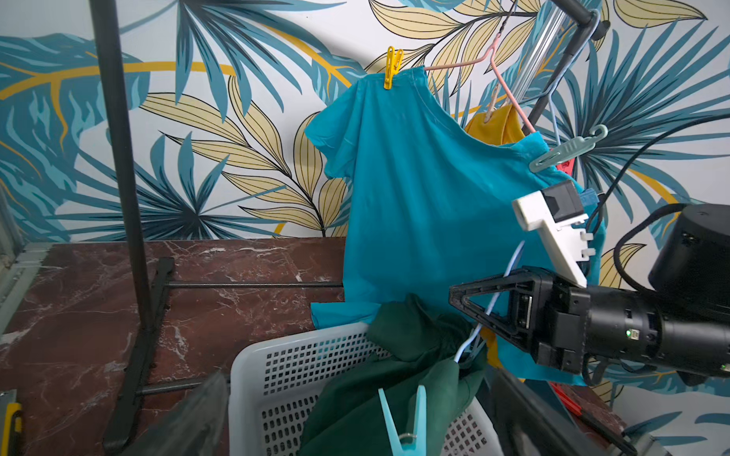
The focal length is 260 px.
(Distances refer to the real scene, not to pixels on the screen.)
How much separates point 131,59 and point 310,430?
0.64 meters

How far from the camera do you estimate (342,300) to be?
64.7 centimetres

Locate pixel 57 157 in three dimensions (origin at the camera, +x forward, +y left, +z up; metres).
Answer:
(0.473, 0.567, 0.122)

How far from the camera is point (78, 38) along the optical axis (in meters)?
0.41

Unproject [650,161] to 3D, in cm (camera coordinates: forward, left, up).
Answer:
(62.3, -65.3, 14.3)

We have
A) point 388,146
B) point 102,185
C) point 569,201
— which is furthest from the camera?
point 102,185

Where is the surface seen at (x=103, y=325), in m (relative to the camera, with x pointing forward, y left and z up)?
(0.428, 0.436, -0.153)

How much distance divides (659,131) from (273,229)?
96.3 centimetres

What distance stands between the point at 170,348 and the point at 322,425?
28.4 cm

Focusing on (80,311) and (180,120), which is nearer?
(80,311)

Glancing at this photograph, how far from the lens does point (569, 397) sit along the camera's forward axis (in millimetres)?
619

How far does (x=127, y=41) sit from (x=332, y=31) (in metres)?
0.37

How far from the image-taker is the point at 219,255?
0.63 metres

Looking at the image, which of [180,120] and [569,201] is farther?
[180,120]

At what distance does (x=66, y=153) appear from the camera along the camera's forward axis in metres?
0.48

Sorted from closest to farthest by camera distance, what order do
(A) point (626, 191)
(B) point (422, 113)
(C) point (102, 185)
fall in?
1. (B) point (422, 113)
2. (C) point (102, 185)
3. (A) point (626, 191)

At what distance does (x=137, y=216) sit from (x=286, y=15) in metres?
0.45

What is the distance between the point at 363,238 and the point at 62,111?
0.58 meters

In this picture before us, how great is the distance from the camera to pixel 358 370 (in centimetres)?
42.9

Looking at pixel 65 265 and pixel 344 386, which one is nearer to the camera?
pixel 344 386

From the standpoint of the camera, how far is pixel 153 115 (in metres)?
0.51

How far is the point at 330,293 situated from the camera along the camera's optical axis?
652mm

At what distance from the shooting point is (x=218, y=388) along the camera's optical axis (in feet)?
0.28
